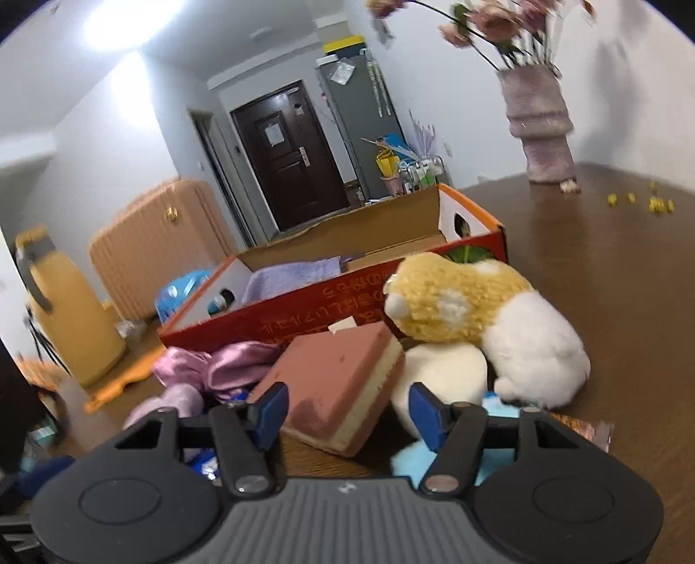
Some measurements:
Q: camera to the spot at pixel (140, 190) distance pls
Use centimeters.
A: 234.7 cm
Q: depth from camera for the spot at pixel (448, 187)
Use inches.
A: 14.4 in
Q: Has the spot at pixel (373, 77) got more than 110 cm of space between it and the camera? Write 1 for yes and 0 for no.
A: 1
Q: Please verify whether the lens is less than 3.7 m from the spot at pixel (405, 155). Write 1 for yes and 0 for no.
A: 1
